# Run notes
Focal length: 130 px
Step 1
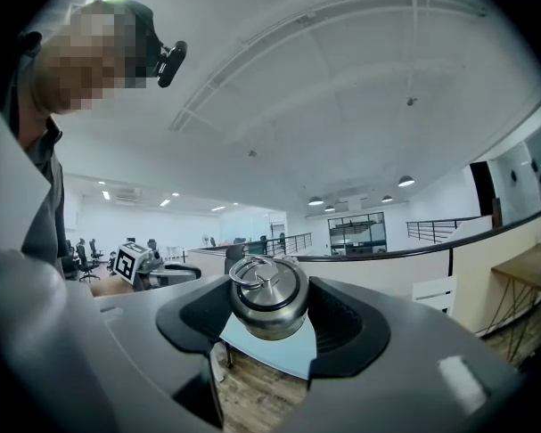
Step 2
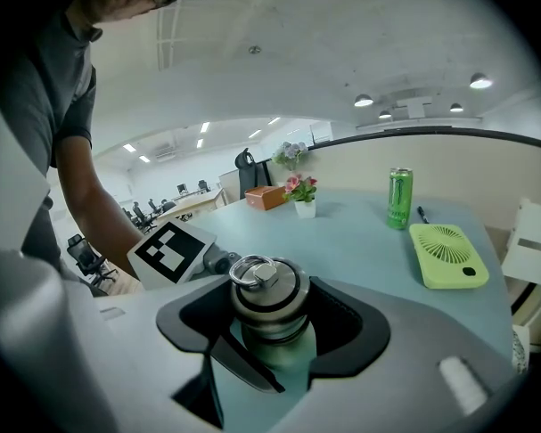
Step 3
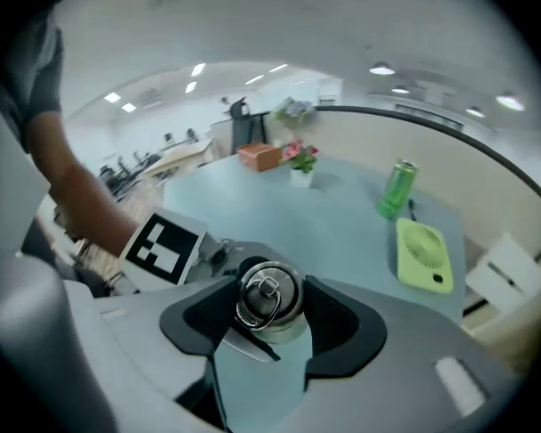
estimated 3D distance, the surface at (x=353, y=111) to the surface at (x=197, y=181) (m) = 0.80
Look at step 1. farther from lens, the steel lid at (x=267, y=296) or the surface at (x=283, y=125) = surface at (x=283, y=125)
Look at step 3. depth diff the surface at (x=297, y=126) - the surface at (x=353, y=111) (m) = 0.22
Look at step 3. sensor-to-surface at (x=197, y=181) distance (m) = 0.60
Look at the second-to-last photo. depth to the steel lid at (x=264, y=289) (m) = 0.09
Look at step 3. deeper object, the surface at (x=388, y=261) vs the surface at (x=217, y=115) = surface at (x=217, y=115)
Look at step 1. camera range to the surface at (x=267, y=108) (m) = 2.14
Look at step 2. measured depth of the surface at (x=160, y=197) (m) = 4.75
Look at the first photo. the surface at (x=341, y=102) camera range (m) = 1.95
